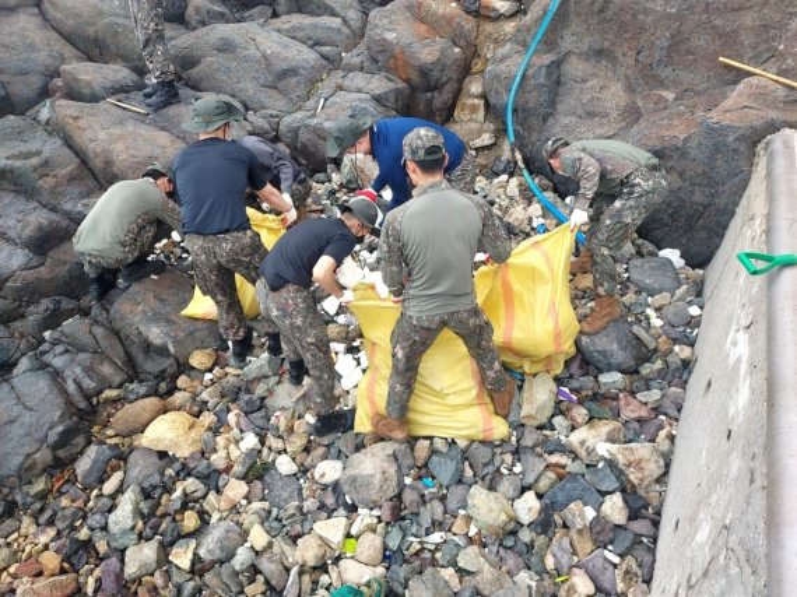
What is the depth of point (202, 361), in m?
5.188
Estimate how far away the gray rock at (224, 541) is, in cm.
383.0
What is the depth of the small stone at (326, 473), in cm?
414.5
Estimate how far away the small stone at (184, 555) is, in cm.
385.5
